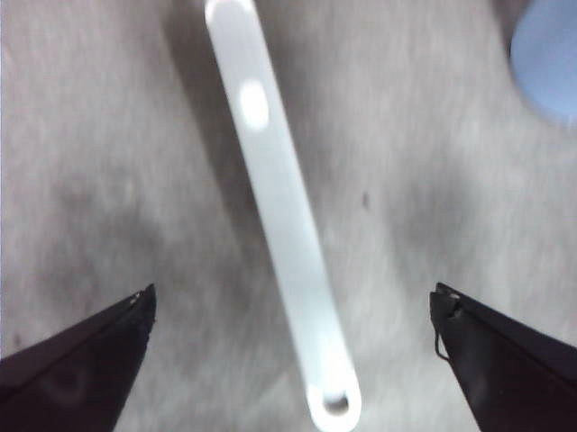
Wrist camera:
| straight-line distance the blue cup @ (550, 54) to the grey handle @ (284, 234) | 0.115 m. |
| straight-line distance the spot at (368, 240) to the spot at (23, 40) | 0.165 m. |
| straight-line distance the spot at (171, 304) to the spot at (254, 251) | 0.039 m. |
